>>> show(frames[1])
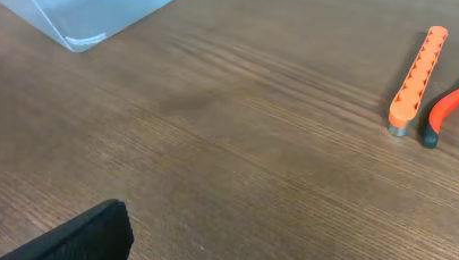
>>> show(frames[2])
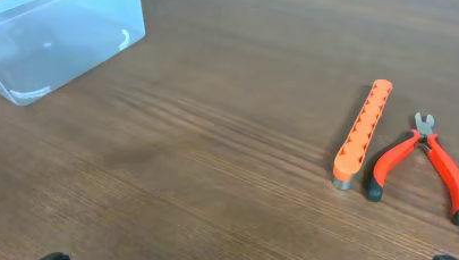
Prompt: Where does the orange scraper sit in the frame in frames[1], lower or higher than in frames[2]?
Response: higher

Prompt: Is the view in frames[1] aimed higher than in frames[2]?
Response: no

